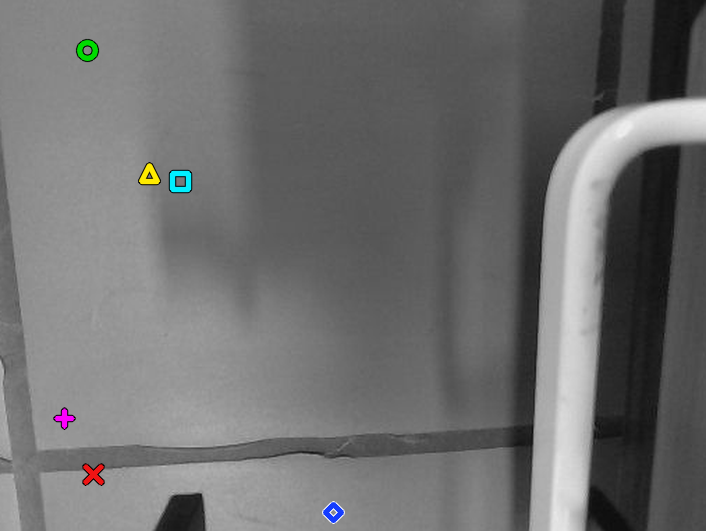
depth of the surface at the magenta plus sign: 0.26 metres
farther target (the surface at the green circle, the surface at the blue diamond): the surface at the blue diamond
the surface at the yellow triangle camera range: 0.25 metres
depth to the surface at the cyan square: 0.25 metres
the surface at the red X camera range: 0.27 metres
